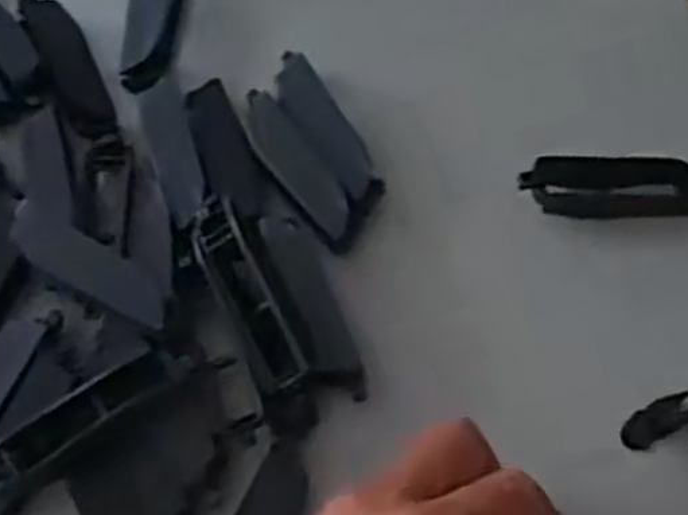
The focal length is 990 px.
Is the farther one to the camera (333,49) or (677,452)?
(333,49)

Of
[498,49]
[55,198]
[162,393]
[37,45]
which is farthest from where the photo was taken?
[498,49]

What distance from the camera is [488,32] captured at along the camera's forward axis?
44.3 centimetres

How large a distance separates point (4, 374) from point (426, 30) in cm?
23.3

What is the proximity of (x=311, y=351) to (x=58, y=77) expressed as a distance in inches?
6.12

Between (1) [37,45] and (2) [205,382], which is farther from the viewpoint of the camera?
(1) [37,45]

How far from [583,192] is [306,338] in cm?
12.0

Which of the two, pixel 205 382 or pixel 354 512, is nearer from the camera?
pixel 354 512

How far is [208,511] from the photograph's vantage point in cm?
32.4

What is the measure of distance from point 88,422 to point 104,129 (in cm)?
12.4

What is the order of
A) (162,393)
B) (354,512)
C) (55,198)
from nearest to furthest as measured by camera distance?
(354,512) < (162,393) < (55,198)

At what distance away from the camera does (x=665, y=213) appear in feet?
1.271

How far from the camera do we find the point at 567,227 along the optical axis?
38.9 centimetres

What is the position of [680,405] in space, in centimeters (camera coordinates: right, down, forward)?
(11.7, 5.2, 35.4)

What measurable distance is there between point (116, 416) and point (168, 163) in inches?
4.12

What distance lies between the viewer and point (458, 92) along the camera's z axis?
43.2 centimetres

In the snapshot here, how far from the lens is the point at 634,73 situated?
0.433m

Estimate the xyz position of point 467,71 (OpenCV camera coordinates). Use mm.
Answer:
(53, -80, 436)

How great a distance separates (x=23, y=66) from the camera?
0.393 meters

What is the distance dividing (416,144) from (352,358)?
104mm

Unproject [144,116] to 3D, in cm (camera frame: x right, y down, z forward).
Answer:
(-7.8, -5.6, 38.7)

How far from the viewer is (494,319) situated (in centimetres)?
37.2

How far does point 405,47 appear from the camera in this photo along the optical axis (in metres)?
0.436
